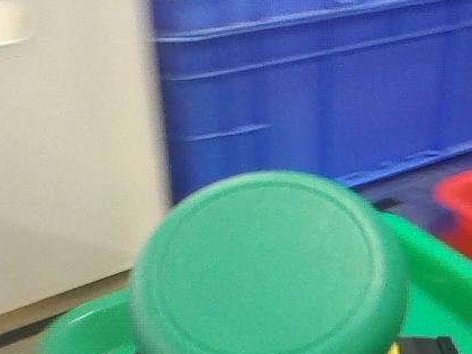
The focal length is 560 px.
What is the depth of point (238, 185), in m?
0.081
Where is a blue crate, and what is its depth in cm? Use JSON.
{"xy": [357, 92], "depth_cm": 49.9}
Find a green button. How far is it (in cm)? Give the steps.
Pixel: (268, 290)
Endpoints: (130, 296), (406, 296)
Span in the image = 406 − 130 = 276 px
Actual span ≈ 3.6 cm
Distance = focal length × actual span ÷ span in the image = 560 × 3.6 ÷ 276 = 7.3 cm
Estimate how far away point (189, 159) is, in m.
0.446
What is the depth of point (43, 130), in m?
0.351
